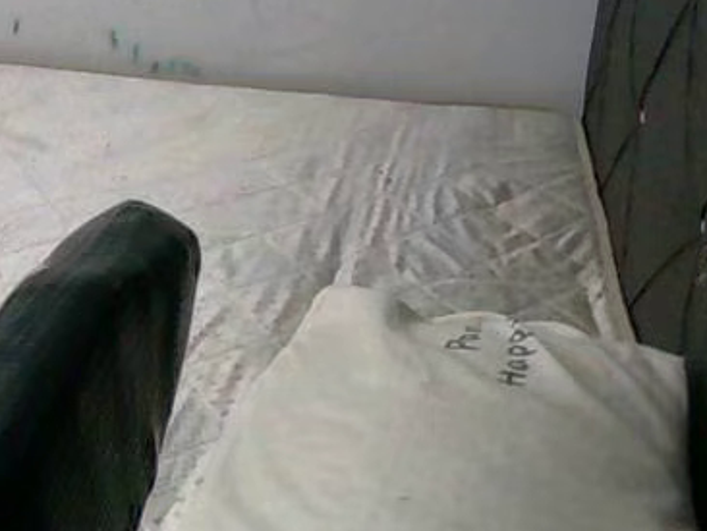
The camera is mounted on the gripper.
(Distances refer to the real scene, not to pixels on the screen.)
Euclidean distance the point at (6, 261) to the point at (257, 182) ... 32cm
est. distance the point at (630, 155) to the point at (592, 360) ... 41cm
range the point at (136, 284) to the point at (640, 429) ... 48cm
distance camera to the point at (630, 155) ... 87cm
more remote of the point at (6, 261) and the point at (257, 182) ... The point at (257, 182)
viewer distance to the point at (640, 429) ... 50cm
